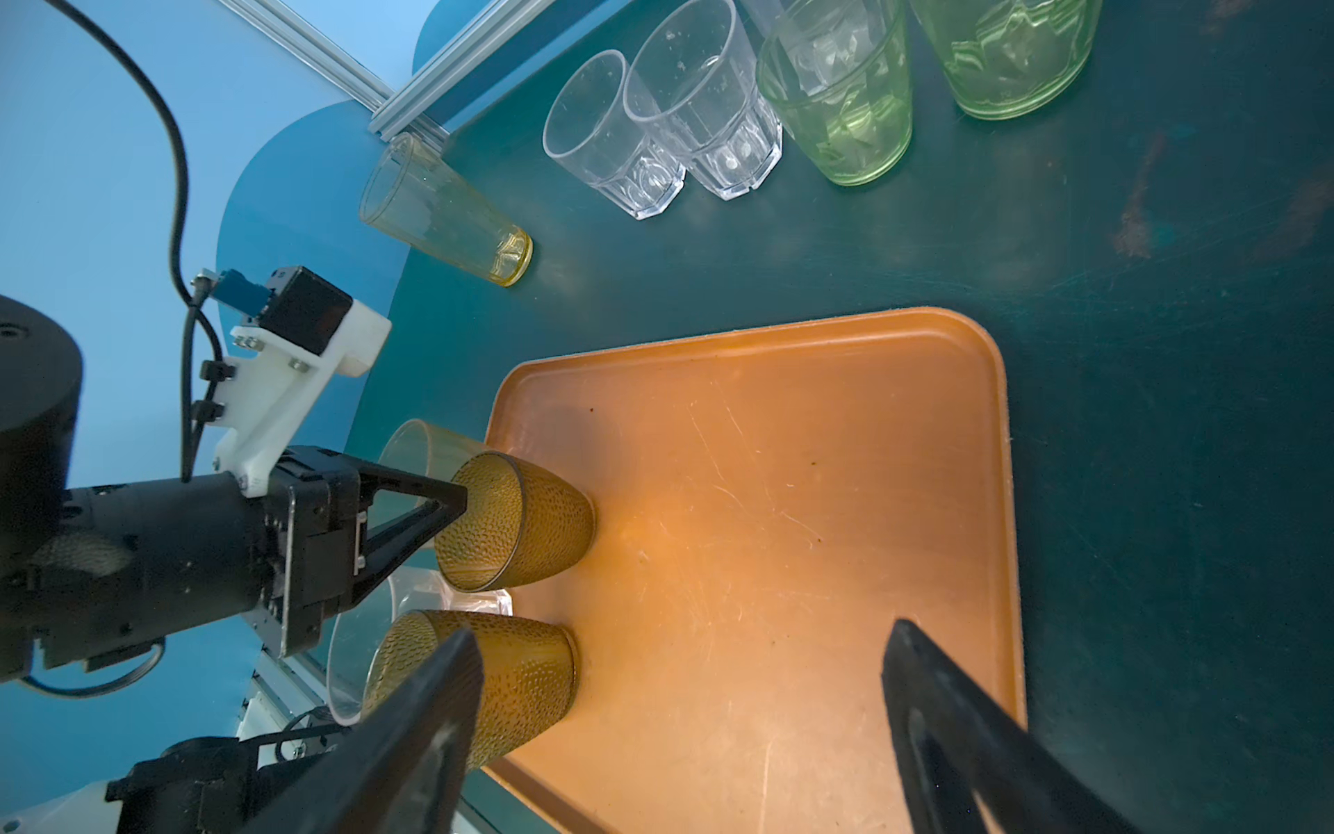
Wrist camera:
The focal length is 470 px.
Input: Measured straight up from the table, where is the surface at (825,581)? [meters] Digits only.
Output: 0.000
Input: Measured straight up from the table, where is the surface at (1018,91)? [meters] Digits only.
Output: 0.016
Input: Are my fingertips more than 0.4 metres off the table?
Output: nope
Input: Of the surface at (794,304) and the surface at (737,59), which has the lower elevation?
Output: surface at (794,304)
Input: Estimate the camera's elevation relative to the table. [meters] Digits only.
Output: 0.245
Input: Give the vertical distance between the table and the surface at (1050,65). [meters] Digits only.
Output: 0.022
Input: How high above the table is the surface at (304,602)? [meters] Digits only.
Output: 0.165
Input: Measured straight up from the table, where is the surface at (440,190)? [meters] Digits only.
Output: 0.106
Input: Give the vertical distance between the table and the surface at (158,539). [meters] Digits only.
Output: 0.210
